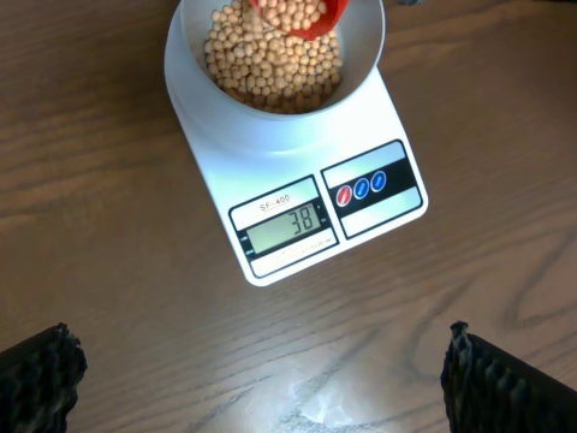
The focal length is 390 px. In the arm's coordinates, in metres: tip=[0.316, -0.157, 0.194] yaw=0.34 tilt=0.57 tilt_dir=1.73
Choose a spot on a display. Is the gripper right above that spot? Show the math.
Display: pixel (296, 221)
Spot straight below the gripper: (233, 288)
Gap right in the image ≈ 0.044 m
Gap up in the image ≈ 0.049 m
Image right, in the arm's axes = (cos(yaw), sin(yaw)) = (cos(0.34), sin(0.34)) = (0.943, 0.333)
Image up, in the arm's axes = (-sin(yaw), cos(yaw)) = (-0.333, 0.943)
Move = gap right × image right + gap up × image up = 0.044 × (0.943, 0.333) + 0.049 × (-0.333, 0.943) = (0.025, 0.061) m
New position = tip + move = (0.316, -0.157) + (0.025, 0.061) = (0.341, -0.096) m
Distance to move = √(0.025² + 0.061²) = 0.066 m
Lined up (within 0.02 m)? 0.066 ≥ 0.02, so no
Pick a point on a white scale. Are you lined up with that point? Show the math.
White scale: pixel (313, 197)
Spot straight below the gripper: (233, 288)
Gap right in the image ≈ 0.056 m
Gap up in the image ≈ 0.067 m
Image right, in the arm's axes = (cos(yaw), sin(yaw)) = (cos(0.34), sin(0.34)) = (0.943, 0.333)
Image up, in the arm's axes = (-sin(yaw), cos(yaw)) = (-0.333, 0.943)
Move = gap right × image right + gap up × image up = 0.056 × (0.943, 0.333) + 0.067 × (-0.333, 0.943) = (0.030, 0.082) m
New position = tip + move = (0.316, -0.157) + (0.030, 0.082) = (0.346, -0.075) m
Distance to move = √(0.030² + 0.082²) = 0.087 m
Lined up (within 0.02 m)? 0.087 ≥ 0.02, so no
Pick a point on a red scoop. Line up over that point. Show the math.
Red scoop: pixel (323, 25)
Spot straight below the gripper: (233, 288)
Gap right in the image ≈ 0.044 m
Gap up in the image ≈ 0.153 m
Image right, in the arm's axes = (cos(yaw), sin(yaw)) = (cos(0.34), sin(0.34)) = (0.943, 0.333)
Image up, in the arm's axes = (-sin(yaw), cos(yaw)) = (-0.333, 0.943)
Move = gap right × image right + gap up × image up = 0.044 × (0.943, 0.333) + 0.153 × (-0.333, 0.943) = (-0.009, 0.159) m
New position = tip + move = (0.316, -0.157) + (-0.009, 0.159) = (0.307, 0.002) m
Distance to move = √((-0.009)² + 0.159²) = 0.159 m
Lined up to begin with (within 0.02 m)? 0.159 ≥ 0.02, so no
